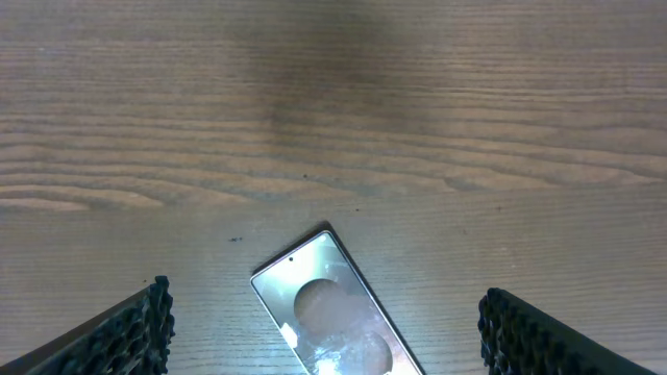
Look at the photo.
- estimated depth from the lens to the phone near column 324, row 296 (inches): 10.8
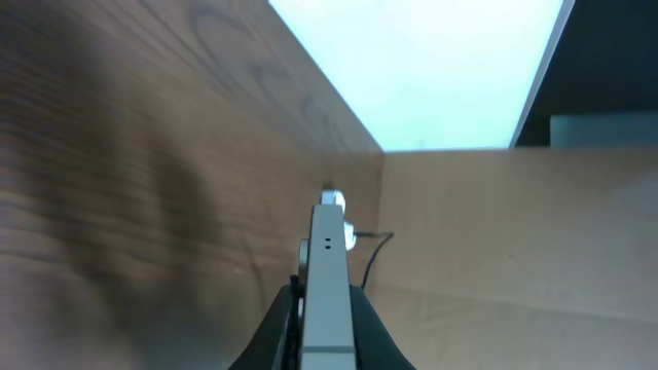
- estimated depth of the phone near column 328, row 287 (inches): 2.8
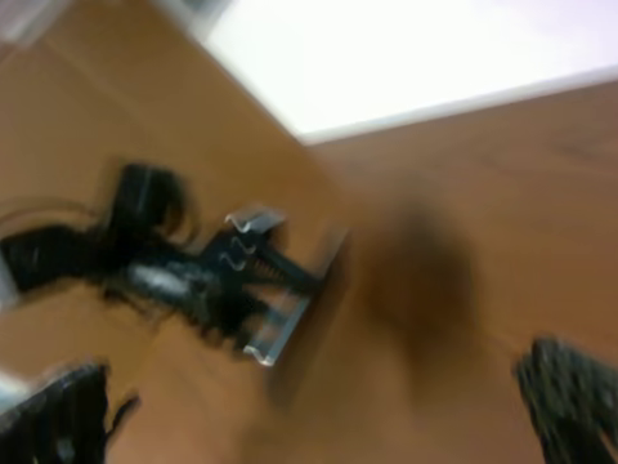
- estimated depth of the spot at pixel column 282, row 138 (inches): 41.0
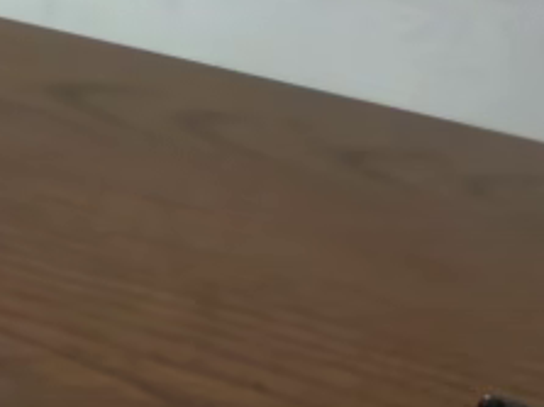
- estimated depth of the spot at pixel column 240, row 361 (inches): 14.1
